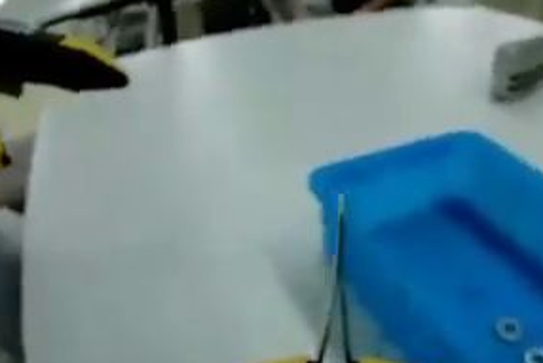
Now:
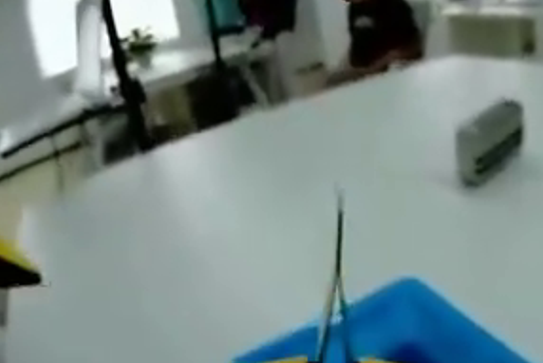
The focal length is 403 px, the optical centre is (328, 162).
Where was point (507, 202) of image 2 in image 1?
[532, 119]
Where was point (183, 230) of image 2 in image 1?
[222, 100]
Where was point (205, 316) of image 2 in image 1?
[250, 165]
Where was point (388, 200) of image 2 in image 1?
[423, 99]
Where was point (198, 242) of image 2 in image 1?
[238, 110]
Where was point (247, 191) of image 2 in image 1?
[286, 77]
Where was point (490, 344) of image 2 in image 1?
[539, 188]
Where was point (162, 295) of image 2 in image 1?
[202, 147]
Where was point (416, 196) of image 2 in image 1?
[449, 101]
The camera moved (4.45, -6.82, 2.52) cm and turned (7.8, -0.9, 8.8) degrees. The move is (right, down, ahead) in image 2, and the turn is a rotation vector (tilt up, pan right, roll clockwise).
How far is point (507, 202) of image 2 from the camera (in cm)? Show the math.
Same point in image 1: (532, 119)
Lens distortion: too large to triangulate
Depth ≈ 38.5 cm
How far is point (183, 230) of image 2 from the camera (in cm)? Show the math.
Same point in image 1: (222, 100)
Lens distortion: too large to triangulate
Depth ≈ 43.1 cm
